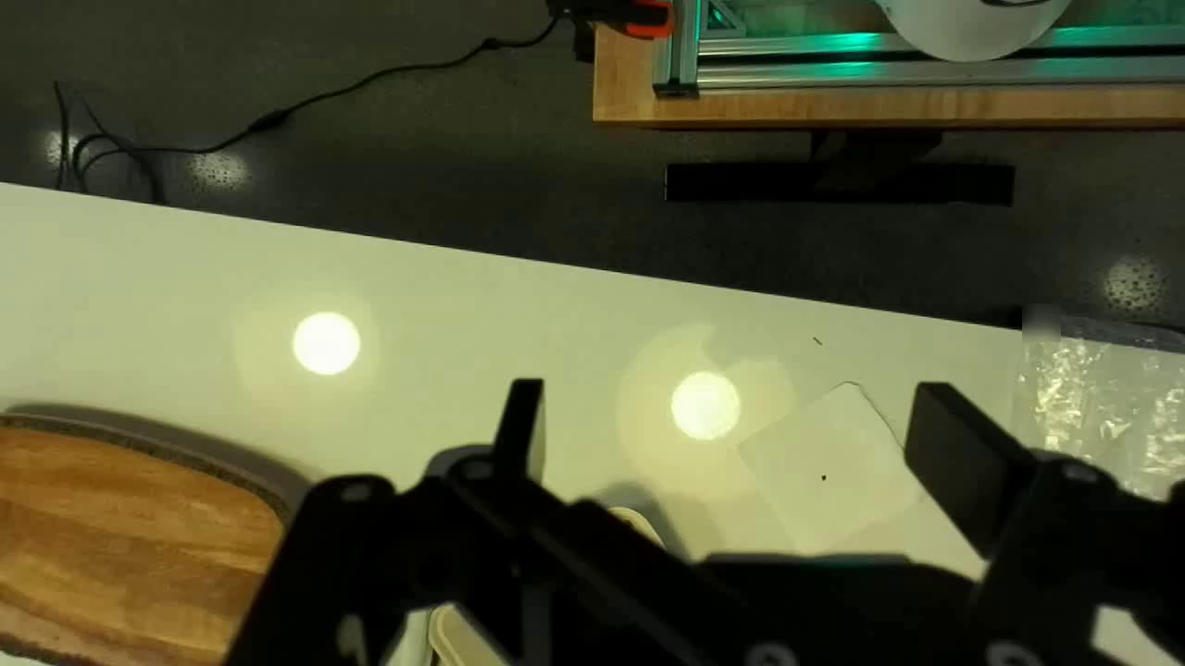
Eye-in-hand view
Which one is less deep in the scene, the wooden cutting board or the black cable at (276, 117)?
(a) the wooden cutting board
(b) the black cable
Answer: a
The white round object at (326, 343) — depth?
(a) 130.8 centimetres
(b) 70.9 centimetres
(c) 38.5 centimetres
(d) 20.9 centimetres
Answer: b
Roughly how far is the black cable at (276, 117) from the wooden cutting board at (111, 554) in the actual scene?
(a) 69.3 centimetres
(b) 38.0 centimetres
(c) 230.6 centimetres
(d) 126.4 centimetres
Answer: d
